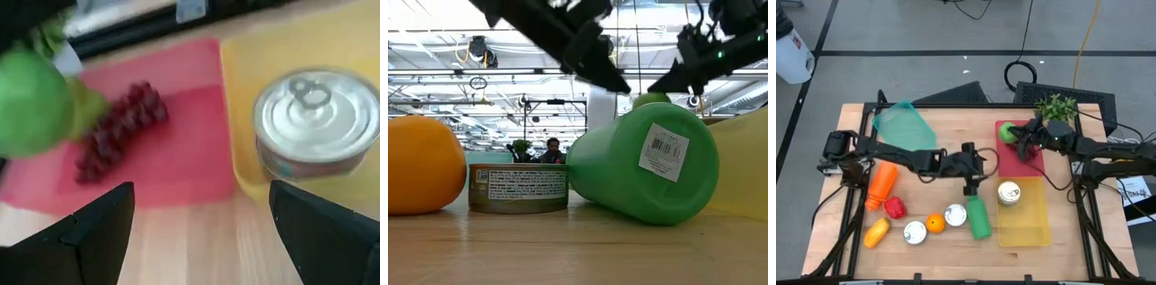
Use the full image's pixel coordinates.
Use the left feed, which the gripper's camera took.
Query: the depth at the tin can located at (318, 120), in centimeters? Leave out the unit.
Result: 18.9
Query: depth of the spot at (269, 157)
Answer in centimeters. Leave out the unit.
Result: 19.7
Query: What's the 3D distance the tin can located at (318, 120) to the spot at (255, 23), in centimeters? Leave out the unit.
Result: 26.2
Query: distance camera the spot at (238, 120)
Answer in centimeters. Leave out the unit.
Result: 30.2
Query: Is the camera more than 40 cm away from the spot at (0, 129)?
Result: no
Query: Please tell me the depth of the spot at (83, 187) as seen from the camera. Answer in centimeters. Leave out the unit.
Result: 32.2
